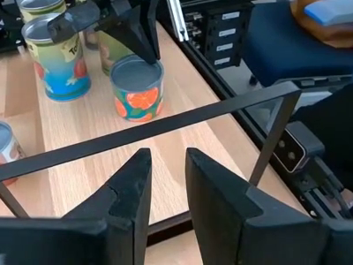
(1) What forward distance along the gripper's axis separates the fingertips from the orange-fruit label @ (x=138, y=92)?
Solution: 0.211 meters.
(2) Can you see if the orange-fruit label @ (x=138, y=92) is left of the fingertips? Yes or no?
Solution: Yes.
